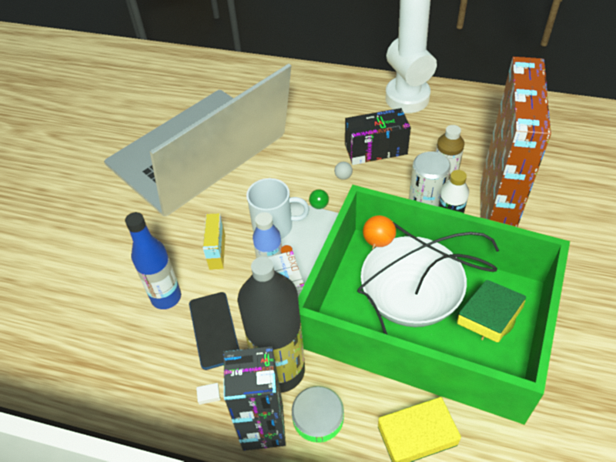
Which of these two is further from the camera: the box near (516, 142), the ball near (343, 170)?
The ball
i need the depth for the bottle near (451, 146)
1.264 m
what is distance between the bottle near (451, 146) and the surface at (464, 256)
0.269 m
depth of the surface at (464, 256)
1.111 m
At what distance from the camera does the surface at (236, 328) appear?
1.120 m
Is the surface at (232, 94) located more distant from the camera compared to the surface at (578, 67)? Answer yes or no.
No
